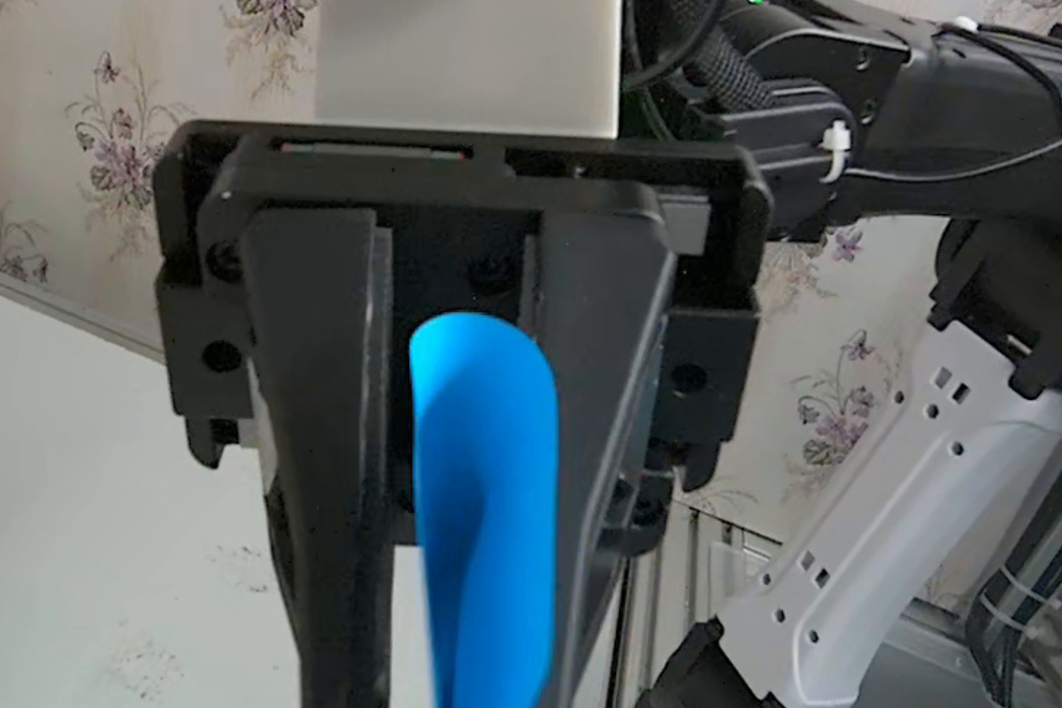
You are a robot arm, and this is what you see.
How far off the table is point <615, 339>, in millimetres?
429 mm

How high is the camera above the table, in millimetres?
492 mm

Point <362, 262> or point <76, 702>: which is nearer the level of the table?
point <76, 702>

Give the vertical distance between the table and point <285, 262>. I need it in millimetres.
425 mm

